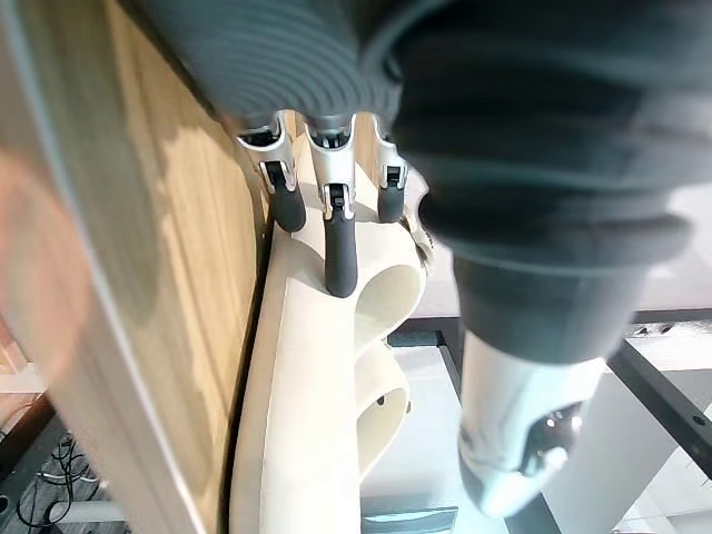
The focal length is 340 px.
- sensor-to-spot at (190, 349) distance: 6.5 centimeters
- the spot at (500, 507) depth estimate: 9.1 centimeters
- nearest pick (the spot at (596, 139), the spot at (326, 221)): the spot at (596, 139)
- extra camera distance the spot at (348, 282) compared to the spot at (207, 408): 4.9 centimeters
- the spot at (535, 414) camera depth: 7.2 centimeters
